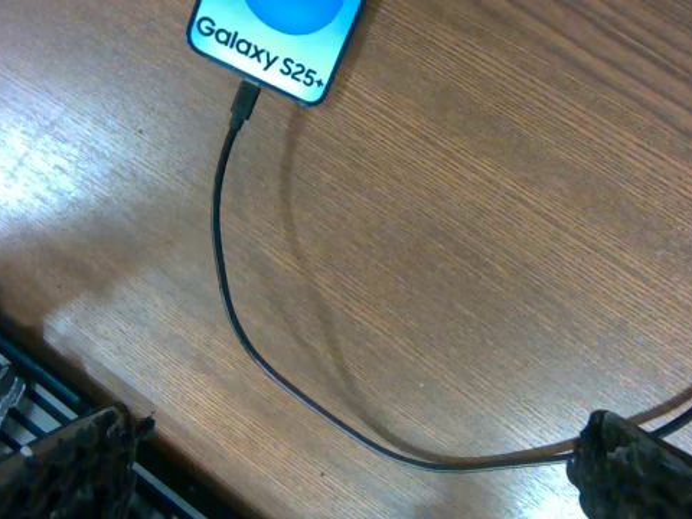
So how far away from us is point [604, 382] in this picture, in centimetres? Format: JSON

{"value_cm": 23.6}

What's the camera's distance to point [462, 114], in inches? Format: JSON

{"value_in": 9.6}

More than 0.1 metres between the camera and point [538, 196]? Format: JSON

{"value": true}

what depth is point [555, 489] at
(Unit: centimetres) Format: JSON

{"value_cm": 24.7}

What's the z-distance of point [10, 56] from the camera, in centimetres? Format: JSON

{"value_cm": 31.2}

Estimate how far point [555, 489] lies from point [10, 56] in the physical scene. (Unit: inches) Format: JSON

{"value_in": 16.8}

